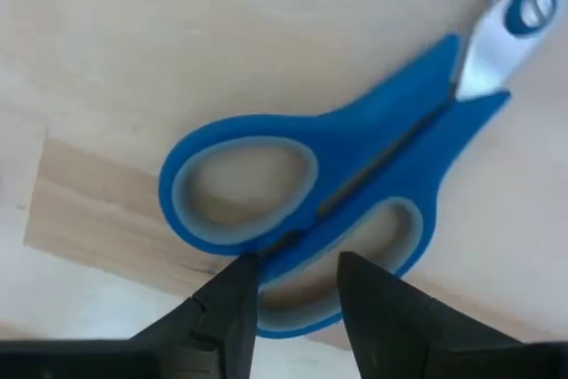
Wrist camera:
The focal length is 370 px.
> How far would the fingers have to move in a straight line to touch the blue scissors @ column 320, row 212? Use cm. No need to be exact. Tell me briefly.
The distance from the fingertips to the blue scissors @ column 320, row 212 is 2 centimetres.
